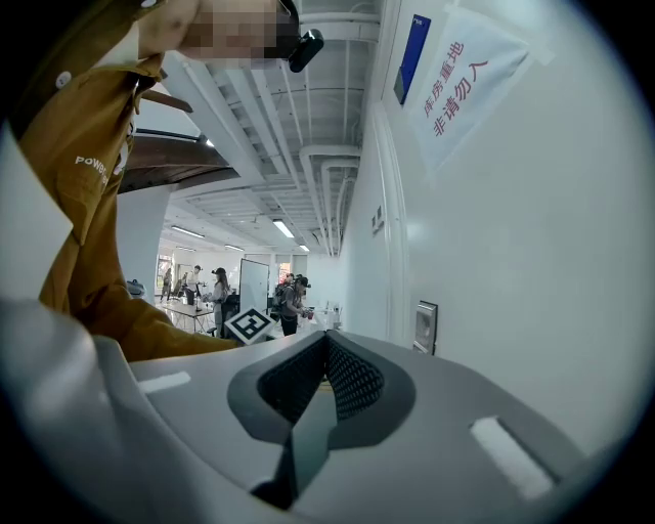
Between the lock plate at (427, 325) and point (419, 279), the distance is 115 millimetres.
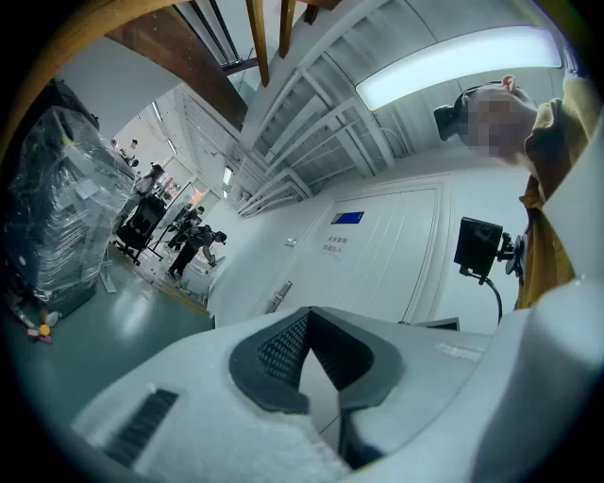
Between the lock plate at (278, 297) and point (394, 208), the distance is 1028 millimetres.
